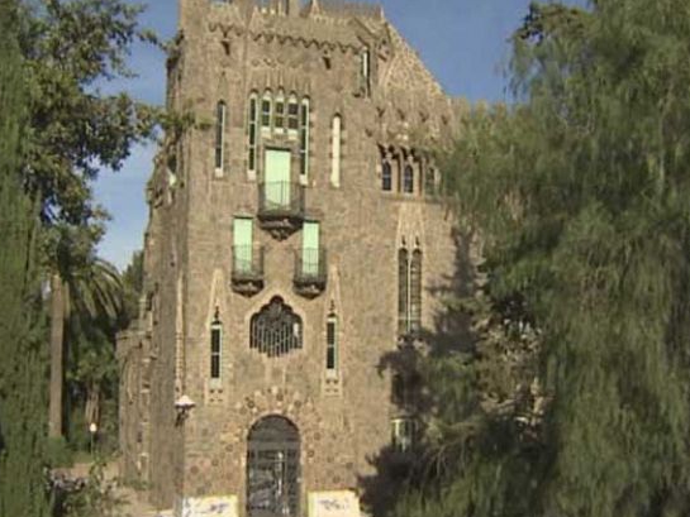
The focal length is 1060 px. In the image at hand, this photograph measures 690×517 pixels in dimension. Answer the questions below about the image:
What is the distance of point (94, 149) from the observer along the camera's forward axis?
62.1 ft

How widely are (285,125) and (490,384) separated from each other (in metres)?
13.8

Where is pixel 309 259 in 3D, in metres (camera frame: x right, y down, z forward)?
(-0.98, 0.04, 29.34)

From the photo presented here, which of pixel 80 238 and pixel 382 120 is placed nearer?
pixel 80 238

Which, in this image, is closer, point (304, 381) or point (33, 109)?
point (33, 109)

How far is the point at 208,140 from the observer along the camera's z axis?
28681 mm

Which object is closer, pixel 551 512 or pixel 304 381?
pixel 551 512

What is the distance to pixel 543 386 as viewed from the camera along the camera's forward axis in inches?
456

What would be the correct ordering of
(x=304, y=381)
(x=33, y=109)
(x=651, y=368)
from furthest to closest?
(x=304, y=381), (x=33, y=109), (x=651, y=368)

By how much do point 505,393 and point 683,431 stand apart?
22.6ft

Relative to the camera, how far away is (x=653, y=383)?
10.2m

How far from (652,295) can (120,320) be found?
3749 centimetres

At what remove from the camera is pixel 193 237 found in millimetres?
28297

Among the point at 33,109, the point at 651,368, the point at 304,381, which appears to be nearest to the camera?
the point at 651,368

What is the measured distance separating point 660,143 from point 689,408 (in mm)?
2624

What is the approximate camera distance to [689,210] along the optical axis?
1029 cm

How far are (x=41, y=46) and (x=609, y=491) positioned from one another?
1287 cm

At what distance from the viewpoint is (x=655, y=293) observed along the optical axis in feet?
34.2

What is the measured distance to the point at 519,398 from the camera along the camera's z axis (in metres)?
13.7

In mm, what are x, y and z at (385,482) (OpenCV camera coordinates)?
(1139, 6299, 29775)

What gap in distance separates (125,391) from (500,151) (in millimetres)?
28061

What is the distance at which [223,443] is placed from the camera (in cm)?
2798

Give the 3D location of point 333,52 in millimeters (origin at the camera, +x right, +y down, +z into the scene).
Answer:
(-326, -5892, 30287)
